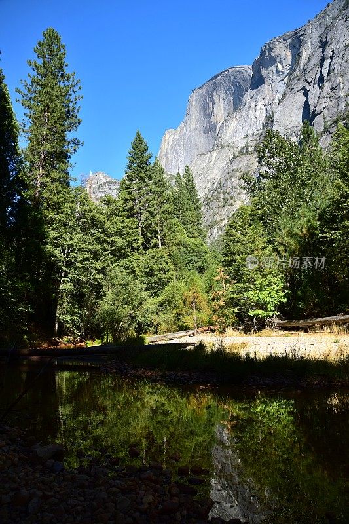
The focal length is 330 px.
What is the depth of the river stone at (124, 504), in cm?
286.8
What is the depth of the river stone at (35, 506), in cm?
272.5
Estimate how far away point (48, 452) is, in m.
4.17
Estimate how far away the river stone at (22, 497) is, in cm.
280.3
